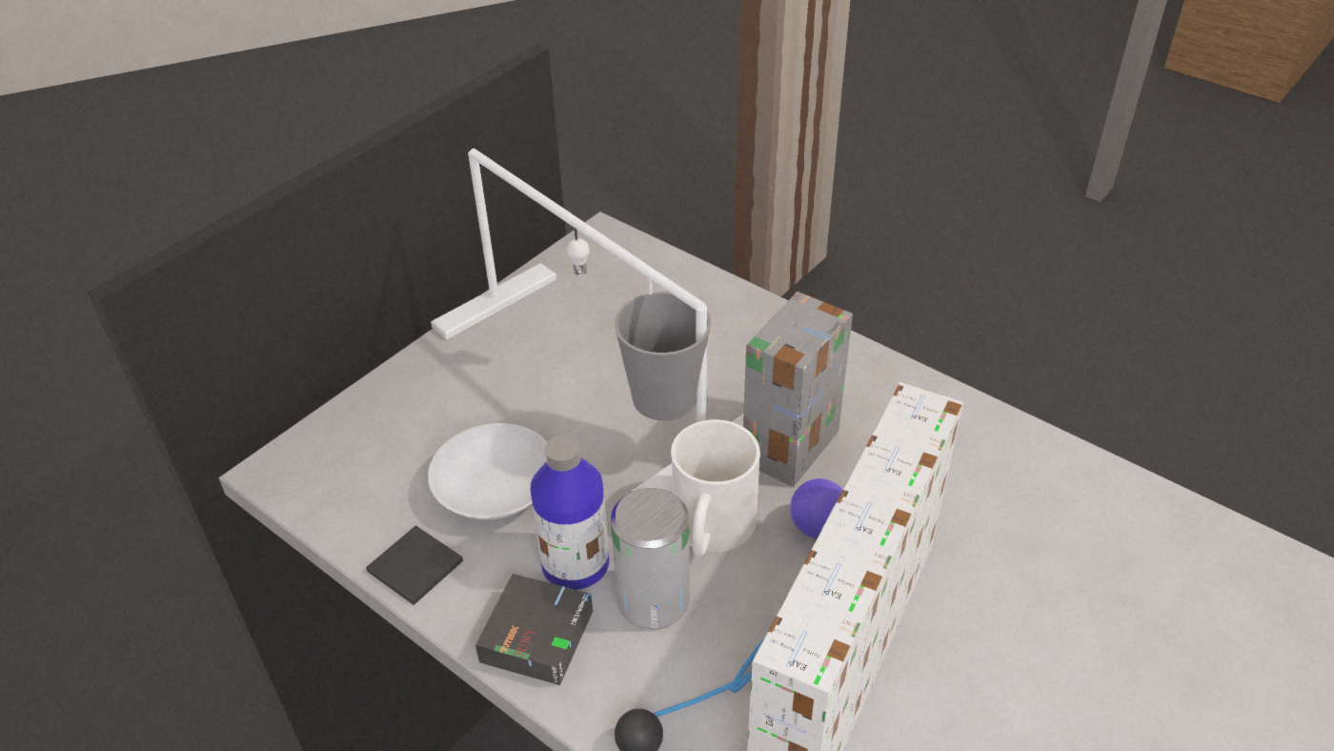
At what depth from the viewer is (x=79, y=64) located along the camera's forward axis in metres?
3.644

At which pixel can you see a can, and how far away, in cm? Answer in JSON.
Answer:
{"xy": [651, 557], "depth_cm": 97.0}

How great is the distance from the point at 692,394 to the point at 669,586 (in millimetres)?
193

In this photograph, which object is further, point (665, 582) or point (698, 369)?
point (698, 369)

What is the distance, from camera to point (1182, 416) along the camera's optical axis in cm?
251.4

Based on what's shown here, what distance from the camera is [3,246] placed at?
9.980ft

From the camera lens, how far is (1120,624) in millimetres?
1039

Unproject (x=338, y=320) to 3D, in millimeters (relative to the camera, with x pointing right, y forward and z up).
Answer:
(-376, 1337, 63)

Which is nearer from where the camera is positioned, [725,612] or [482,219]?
[725,612]

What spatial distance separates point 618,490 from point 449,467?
172 mm

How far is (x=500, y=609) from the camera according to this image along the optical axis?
1.029m

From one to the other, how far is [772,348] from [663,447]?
0.635ft

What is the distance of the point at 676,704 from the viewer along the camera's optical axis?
3.243ft

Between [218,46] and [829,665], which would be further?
[218,46]

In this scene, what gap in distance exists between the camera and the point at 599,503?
1.023 meters

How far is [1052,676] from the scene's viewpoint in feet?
3.288

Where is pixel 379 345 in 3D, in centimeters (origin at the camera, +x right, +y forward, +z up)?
(-34.7, 140.9, 3.6)

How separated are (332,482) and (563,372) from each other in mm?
275

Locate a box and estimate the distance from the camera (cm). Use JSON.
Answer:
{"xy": [796, 385], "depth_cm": 107.2}
